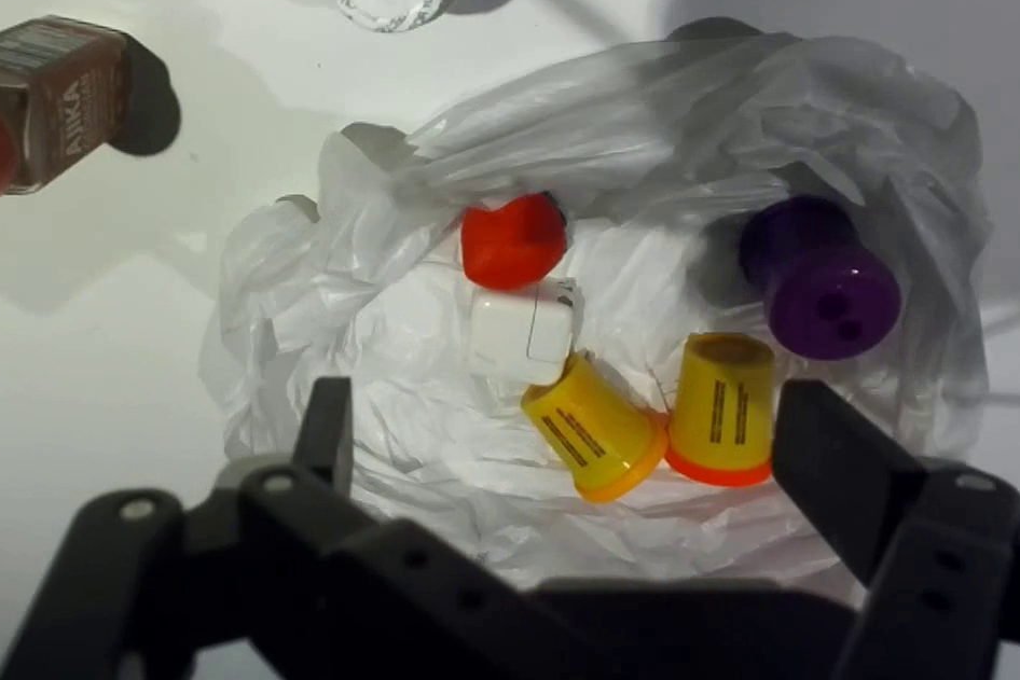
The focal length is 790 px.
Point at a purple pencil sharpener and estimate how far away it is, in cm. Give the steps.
Position in the image: (828, 285)
Edge pixels: (782, 203), (857, 353)
Size in the image = sqrt((857 - 782)^2 + (353 - 203)^2) = 168 px
Actual size: about 6.7 cm
Depth = focal length * actual size / size in the image = 790 * 6.7 / 168 = 31.5 cm
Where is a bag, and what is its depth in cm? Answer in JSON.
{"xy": [670, 134], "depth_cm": 27.7}
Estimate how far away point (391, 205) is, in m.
0.290
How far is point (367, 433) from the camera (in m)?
0.416
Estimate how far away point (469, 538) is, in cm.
40.3
